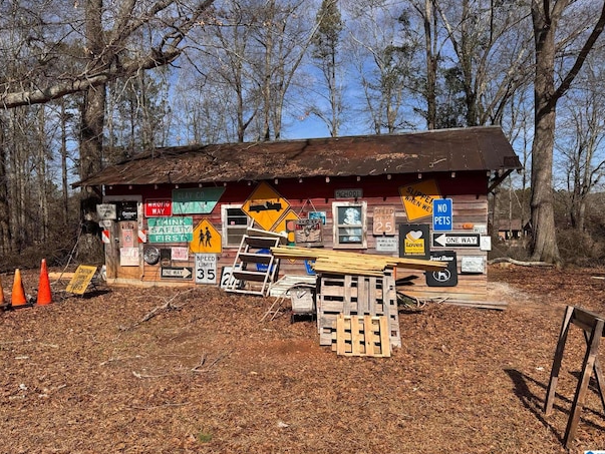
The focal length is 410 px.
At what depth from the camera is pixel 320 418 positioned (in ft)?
13.7

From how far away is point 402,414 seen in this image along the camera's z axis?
4266mm

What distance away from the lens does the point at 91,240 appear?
1547cm

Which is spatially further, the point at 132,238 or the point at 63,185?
the point at 63,185

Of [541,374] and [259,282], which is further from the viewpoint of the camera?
[259,282]

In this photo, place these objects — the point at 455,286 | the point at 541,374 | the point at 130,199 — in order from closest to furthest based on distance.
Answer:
the point at 541,374 → the point at 455,286 → the point at 130,199

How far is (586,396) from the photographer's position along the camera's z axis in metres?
4.59

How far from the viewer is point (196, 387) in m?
4.96

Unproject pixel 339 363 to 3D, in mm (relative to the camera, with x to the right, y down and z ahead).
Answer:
(519, 1910, 5787)

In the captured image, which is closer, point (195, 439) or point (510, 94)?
point (195, 439)

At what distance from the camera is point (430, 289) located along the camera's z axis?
31.9 ft

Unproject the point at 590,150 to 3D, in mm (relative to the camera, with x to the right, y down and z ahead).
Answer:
(24824, -6576, 35616)

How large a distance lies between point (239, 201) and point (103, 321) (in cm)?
445

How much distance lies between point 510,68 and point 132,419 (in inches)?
871

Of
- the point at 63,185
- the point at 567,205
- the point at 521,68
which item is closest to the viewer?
the point at 521,68

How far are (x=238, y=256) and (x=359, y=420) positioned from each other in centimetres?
670

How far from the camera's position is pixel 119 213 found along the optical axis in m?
11.9

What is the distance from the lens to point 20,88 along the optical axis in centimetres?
1052

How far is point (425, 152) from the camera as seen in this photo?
1028 centimetres

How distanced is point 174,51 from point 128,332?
6.80 m

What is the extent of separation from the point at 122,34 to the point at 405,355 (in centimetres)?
947

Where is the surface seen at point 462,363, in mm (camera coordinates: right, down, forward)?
(2217, 1897, 5754)

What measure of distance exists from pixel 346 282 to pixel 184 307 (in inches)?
166
